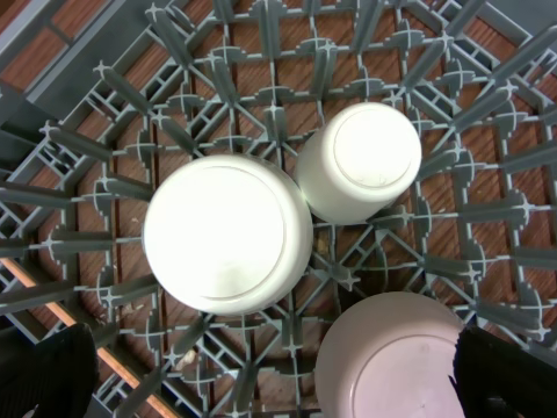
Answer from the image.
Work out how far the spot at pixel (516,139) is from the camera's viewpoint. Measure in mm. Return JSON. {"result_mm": 321}
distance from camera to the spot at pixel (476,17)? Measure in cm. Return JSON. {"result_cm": 33.4}
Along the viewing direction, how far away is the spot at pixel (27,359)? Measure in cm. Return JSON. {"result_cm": 7.2}
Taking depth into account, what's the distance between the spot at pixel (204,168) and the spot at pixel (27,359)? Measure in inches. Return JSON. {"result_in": 6.7}
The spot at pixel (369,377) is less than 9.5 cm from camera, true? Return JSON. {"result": false}
